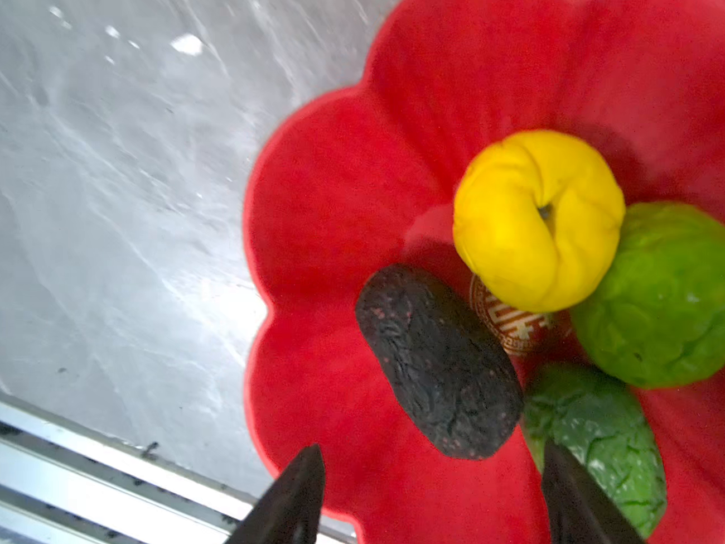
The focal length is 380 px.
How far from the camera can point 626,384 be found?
0.145m

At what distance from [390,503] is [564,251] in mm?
125

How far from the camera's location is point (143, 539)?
231 mm

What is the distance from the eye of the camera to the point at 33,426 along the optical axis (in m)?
0.234

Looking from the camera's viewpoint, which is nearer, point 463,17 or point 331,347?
point 463,17

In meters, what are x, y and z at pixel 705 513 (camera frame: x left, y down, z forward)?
(-0.145, 0.097, 0.142)

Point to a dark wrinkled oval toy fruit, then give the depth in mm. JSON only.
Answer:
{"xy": [436, 361], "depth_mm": 144}

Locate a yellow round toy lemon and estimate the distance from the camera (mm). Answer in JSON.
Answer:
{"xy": [539, 217], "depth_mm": 118}

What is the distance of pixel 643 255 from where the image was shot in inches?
4.77

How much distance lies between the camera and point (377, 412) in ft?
0.614

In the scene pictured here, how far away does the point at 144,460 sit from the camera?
0.746 feet

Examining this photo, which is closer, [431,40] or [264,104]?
[431,40]

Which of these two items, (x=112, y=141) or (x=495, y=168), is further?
(x=112, y=141)

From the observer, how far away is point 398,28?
0.133 meters

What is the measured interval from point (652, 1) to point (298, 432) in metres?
0.211

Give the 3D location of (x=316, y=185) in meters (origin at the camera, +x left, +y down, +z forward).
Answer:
(0.017, -0.033, 0.157)

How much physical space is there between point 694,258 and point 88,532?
1.032ft

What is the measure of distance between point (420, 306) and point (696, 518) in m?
0.146

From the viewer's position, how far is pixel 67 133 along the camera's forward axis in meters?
0.210

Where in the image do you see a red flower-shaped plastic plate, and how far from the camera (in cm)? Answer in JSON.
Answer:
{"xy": [509, 72], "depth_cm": 15.1}
